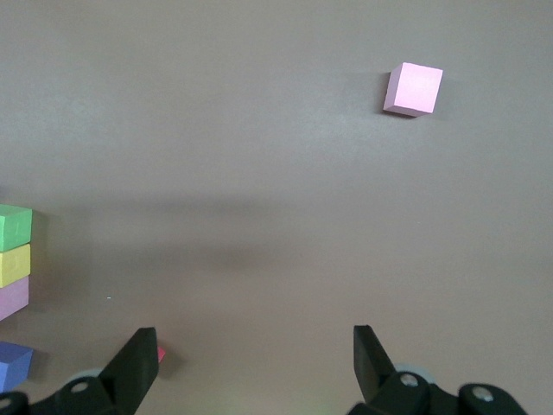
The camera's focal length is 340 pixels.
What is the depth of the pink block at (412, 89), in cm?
50.7
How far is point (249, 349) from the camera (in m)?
0.619
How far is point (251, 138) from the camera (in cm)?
55.9
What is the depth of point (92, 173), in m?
0.578
